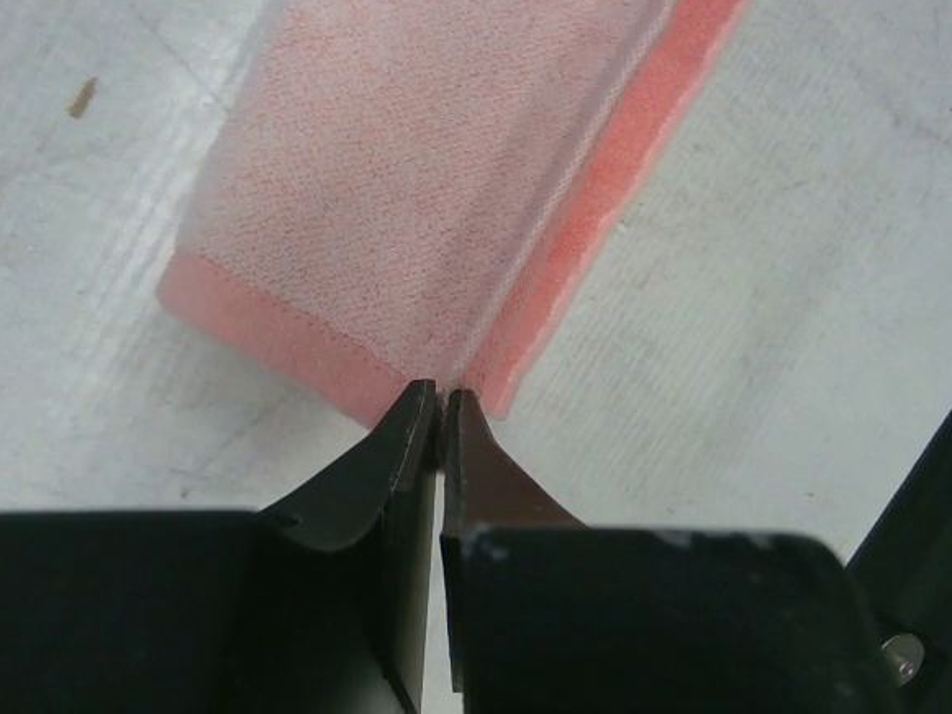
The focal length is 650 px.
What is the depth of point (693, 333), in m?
0.240
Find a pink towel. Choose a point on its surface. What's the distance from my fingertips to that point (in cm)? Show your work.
Where the fingertips would meet: pixel (442, 402), depth ≈ 14.9 cm
Pink towel: pixel (461, 100), depth ≈ 19.6 cm
Forward = object depth - fingertip depth = 19.6 - 14.9 = 4.7 cm
Right of the fingertips ≈ 0.4 cm
Down from the fingertips ≈ -8.6 cm
Straight-line distance = sqrt(forward^2 + right^2 + down^2) = sqrt(4.7^2 + 0.4^2 + (-8.6)^2) = 9.8 cm
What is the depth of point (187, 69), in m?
0.182
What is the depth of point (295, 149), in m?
0.191
